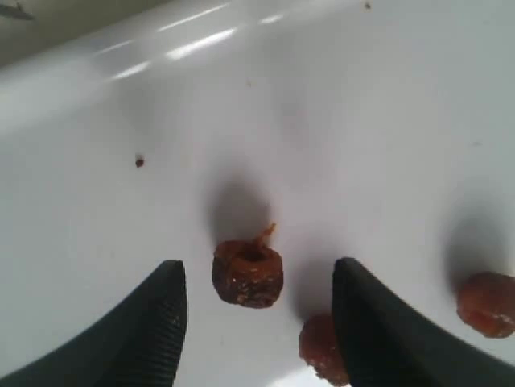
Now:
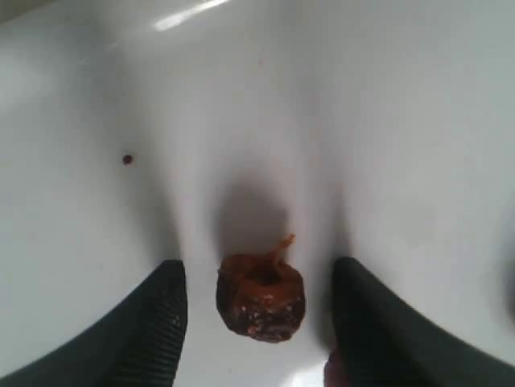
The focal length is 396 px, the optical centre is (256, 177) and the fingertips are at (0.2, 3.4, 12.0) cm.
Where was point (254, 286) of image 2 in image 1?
[242, 262]
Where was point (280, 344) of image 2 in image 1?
[263, 310]
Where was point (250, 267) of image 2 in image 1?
[240, 249]
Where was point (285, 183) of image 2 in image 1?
[268, 180]
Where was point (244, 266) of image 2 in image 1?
[234, 248]
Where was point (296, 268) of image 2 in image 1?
[277, 250]
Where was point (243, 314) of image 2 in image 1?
[233, 285]
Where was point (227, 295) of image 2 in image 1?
[221, 270]
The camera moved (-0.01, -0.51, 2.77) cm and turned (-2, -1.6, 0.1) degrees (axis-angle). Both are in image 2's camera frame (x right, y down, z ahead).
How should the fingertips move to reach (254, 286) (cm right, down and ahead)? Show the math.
Same point in image 1: (242, 262)
Lens distortion: small
With the camera's turn undone = (242, 262) rotated by (2, 1.6, -0.1) degrees = (253, 248)
Disparity in y = 248 - 286 = -38 px
Pixels from centre = 248 - 177 = 71 px
Depth = (focal length × move down - pixels from centre × move ahead) / disparity = (396 × (-0.51) - 71 × 2.77) / (-38) = (-201.96 - 196.67) / (-38) = -398.63 / (-38) = 10.5 cm
Right of the camera = (x - centre x) × depth / focal length = (254 - 256) × 10.5 / 396 = -0.1 cm
Down from the camera = (y - centre y) × depth / focal length = (286 - 177) × 10.5 / 396 = 2.9 cm
From the fingertips = (right, down, depth) - fingertips = (-0.1, 2.9, 10.5) - (0.2, 3.4, 12.0) = (-0.3, -0.5, -1.5) cm
Is that point where the fingertips would close? yes
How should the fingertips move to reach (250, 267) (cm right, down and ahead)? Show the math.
Same point in image 1: (240, 249)
Lens distortion: small
With the camera's turn undone = (240, 249) rotated by (2, 1.6, -0.1) degrees = (251, 235)
Disparity in y = 235 - 267 = -32 px
Pixels from centre = 235 - 177 = 58 px
Depth = (focal length × move down - pixels from centre × move ahead) / disparity = (396 × (-0.51) - 58 × 2.77) / (-32) = (-201.96 - 160.66) / (-32) = -362.62 / (-32) = 11.3 cm
Right of the camera = (x - centre x) × depth / focal length = (250 - 256) × 11.3 / 396 = -0.2 cm
Down from the camera = (y - centre y) × depth / focal length = (267 - 177) × 11.3 / 396 = 2.6 cm
From the fingertips = (right, down, depth) - fingertips = (-0.2, 2.6, 11.3) - (0.2, 3.4, 12.0) = (-0.4, -0.8, -0.7) cm
Is that point where the fingertips would close? yes
